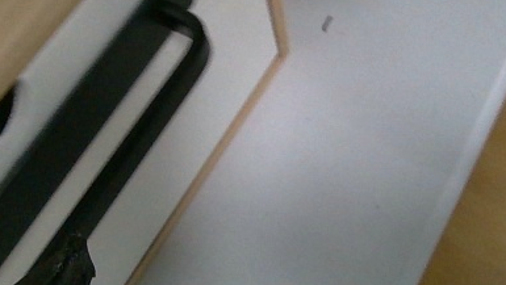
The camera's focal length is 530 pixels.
With the picture turned half a revolution, where would the gripper lie relative to the long black bar handle at <129, 146>, right or left?
left

Holding the gripper still, which way must the long black bar handle at <129, 146> be shifted, left or right as the camera sees it, to end up at the gripper?
right

